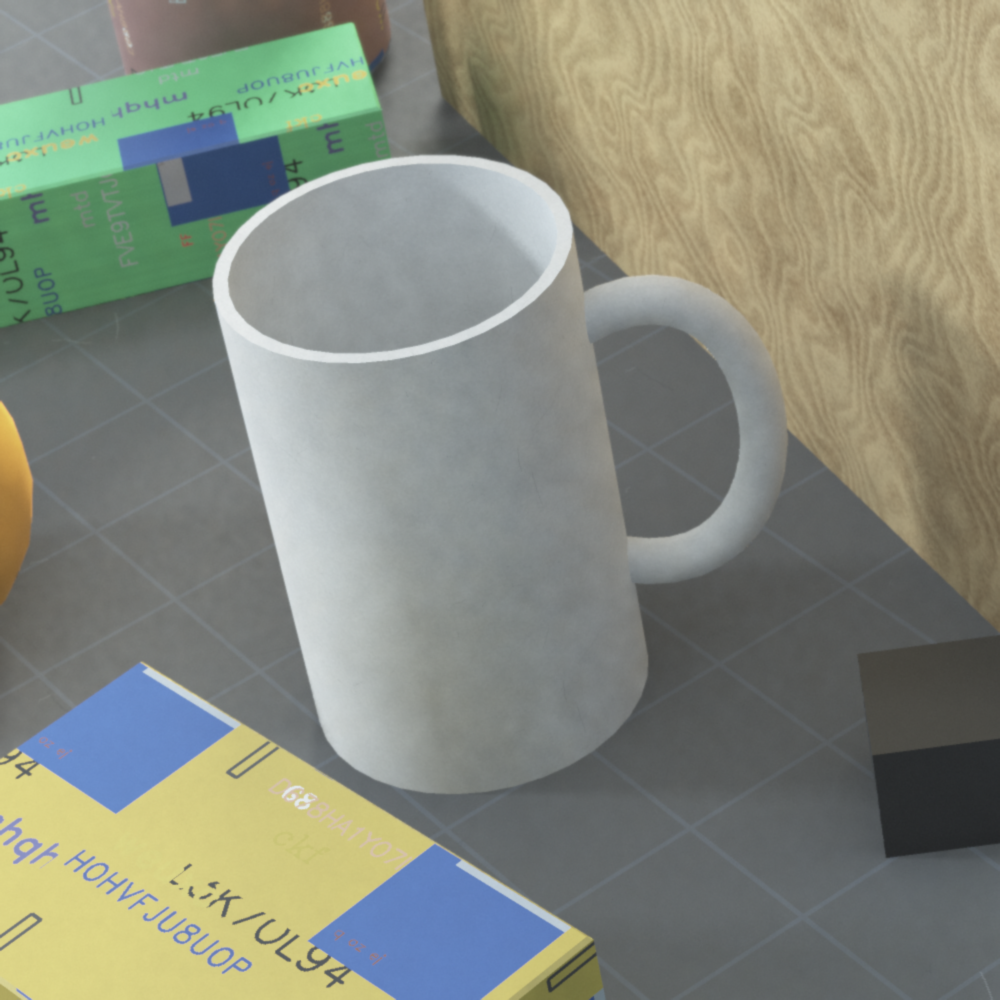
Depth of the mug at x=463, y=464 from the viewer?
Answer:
The mug at x=463, y=464 lies at roughly 72.5 cm from the camera.
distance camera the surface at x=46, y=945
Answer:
The scene depth at the surface at x=46, y=945 is 65.5 cm.
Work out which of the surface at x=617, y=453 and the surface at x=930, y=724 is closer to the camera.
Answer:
Out of the surface at x=617, y=453 and the surface at x=930, y=724, closest to the camera is the surface at x=930, y=724.
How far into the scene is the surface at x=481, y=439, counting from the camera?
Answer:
The surface at x=481, y=439 has a depth from the camera of 72.4 cm.
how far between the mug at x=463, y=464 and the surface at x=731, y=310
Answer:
The mug at x=463, y=464 and the surface at x=731, y=310 are 6.5 cm apart.
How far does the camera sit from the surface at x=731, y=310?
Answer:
The estimated depth of the surface at x=731, y=310 from the camera is 74.6 cm.
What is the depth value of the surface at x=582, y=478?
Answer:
Along the camera's viewing axis, the surface at x=582, y=478 is 74.8 cm out.
